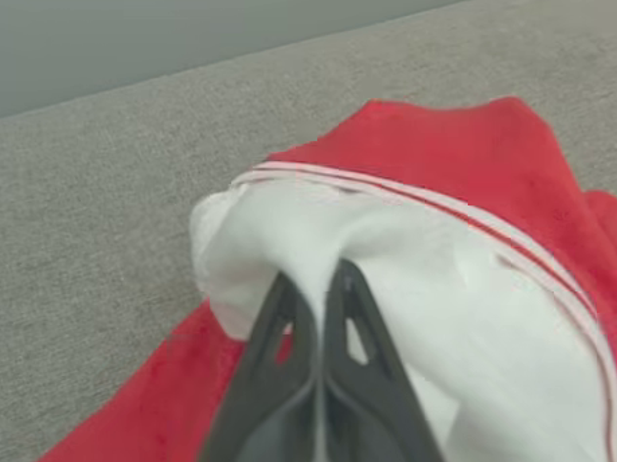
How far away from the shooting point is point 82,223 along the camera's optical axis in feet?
0.79

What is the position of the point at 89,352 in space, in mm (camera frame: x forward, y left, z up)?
(208, 70, -39)

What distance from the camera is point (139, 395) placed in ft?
0.64

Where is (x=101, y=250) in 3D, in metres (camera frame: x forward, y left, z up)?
(0.233, 0.074, -0.007)

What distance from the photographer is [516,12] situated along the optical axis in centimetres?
34.8

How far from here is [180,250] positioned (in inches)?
9.29

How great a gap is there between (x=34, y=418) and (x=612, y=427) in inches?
6.23

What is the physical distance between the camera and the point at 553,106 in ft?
0.98

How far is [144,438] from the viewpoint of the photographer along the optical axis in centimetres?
18.8

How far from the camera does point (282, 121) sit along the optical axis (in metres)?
0.28

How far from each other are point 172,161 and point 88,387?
99mm

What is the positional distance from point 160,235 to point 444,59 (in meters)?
0.17

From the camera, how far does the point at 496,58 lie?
321 millimetres

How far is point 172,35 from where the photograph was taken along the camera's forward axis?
48.6cm

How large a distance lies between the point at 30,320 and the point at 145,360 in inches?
1.74

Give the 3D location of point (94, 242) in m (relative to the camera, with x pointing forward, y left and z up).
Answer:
(0.236, 0.077, -0.004)
